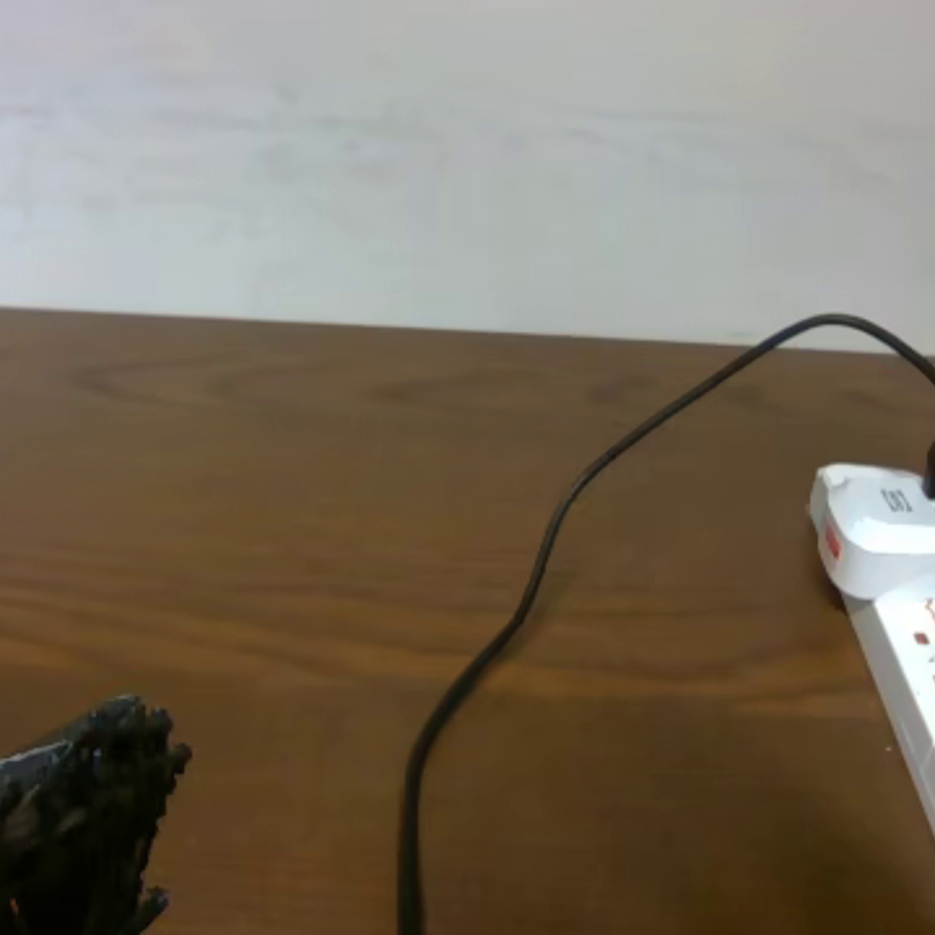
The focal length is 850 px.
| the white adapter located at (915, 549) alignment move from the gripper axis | 13.7 cm to the right / 9.7 cm down |
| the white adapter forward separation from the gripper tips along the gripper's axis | 21.7 cm |
